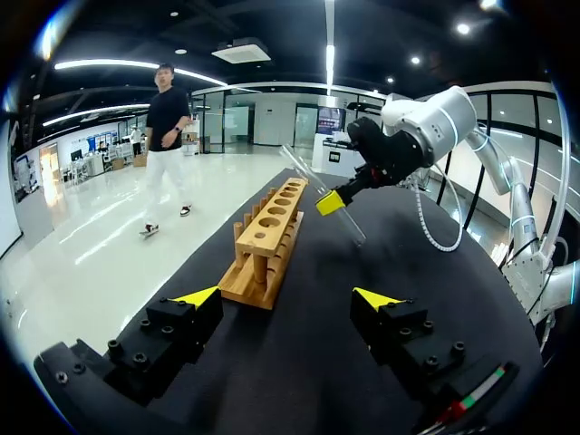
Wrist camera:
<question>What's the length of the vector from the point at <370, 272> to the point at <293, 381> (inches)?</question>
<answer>7.7 inches.</answer>
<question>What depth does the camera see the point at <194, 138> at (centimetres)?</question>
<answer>508.7 centimetres.</answer>
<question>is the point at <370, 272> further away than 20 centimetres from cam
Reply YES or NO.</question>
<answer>YES.</answer>
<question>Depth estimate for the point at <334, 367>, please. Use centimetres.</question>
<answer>13.8 centimetres.</answer>
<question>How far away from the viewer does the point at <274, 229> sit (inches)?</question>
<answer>7.4 inches.</answer>
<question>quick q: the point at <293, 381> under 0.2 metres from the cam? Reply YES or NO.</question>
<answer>YES.</answer>
